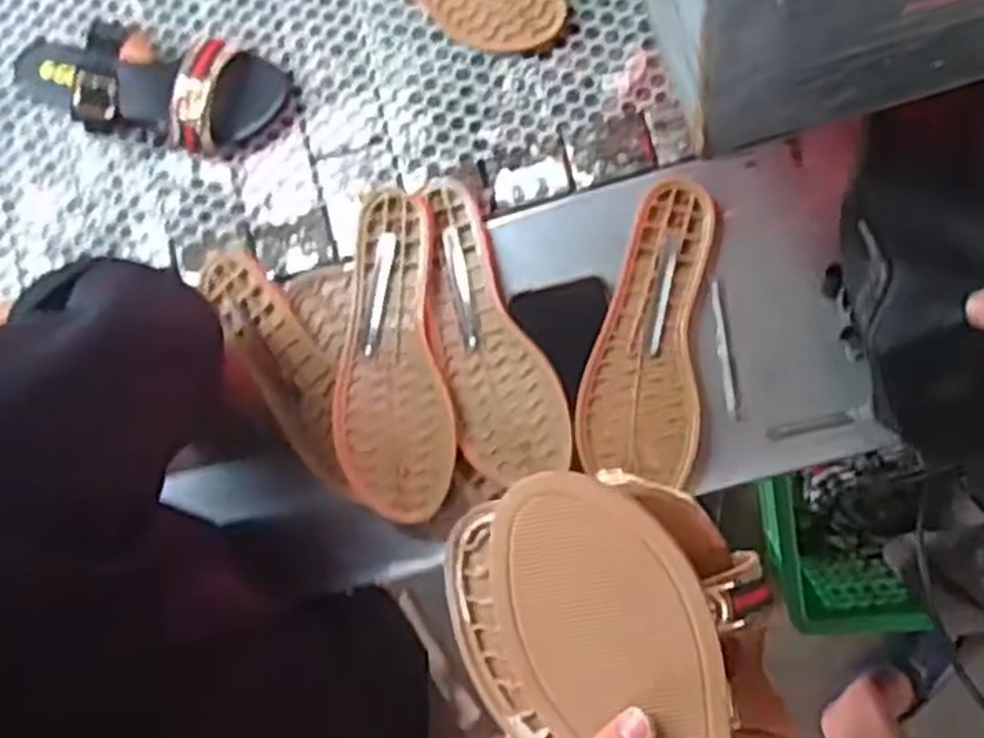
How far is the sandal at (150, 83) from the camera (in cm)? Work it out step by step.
Edges: (17, 55), (285, 113)
True size ≈ 21.5 cm
Size in the image = √((285 - 17)² + (113 - 55)²) = 274 px
Focal length ≈ 880 px
Distance from the camera = focal length × true size / size in the image = 880 × 21.5 / 274 = 69.1 cm
